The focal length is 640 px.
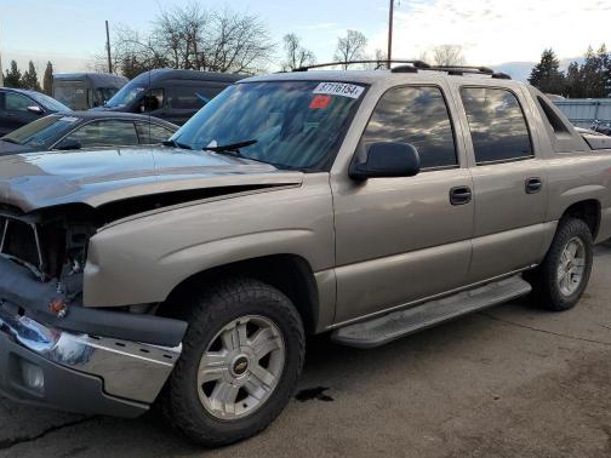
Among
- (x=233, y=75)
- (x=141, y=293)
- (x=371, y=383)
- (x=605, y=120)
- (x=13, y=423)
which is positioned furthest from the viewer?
(x=605, y=120)

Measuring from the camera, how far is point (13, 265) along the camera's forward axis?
3.12 metres

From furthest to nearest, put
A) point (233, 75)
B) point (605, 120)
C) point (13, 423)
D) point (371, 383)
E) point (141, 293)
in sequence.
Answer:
point (605, 120) > point (233, 75) > point (371, 383) > point (13, 423) > point (141, 293)

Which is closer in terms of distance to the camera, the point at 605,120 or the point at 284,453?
the point at 284,453

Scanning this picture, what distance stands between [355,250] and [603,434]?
1.65 m

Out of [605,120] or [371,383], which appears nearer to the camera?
[371,383]

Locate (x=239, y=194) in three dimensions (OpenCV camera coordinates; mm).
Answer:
(-316, -164, 3049)

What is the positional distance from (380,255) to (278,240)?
29.9 inches

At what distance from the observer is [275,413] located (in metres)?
3.26

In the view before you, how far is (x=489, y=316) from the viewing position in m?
5.32

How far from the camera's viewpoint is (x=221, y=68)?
139 ft

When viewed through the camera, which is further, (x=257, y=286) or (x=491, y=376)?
(x=491, y=376)

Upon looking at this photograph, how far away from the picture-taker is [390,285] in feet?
12.2

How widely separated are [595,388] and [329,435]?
184cm

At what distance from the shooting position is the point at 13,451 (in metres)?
3.03

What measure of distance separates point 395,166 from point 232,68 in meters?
41.3

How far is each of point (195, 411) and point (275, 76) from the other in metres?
2.40

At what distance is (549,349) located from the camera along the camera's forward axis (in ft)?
15.1

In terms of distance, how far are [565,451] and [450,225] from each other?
58.0 inches

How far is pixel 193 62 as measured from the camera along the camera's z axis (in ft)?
136

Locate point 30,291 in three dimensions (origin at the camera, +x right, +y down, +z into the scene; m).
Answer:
(-1.21, 0.27, 2.79)

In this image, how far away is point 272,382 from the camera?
10.6 feet

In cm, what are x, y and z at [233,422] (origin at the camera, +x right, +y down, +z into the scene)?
(-35, 95, 308)
